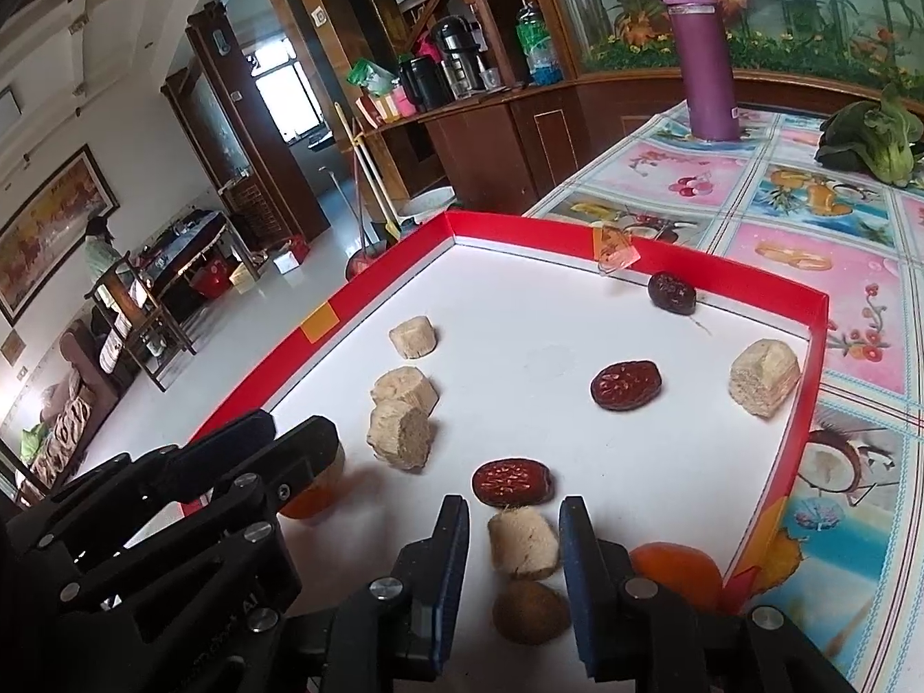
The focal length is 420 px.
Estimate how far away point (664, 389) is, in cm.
17.5
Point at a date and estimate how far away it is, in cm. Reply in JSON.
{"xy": [626, 384], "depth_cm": 16.5}
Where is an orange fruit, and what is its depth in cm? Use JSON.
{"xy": [683, 570], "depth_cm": 10.1}
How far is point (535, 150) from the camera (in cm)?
128.9
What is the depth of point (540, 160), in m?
1.319
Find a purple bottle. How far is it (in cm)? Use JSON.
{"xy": [699, 74], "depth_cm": 33.2}
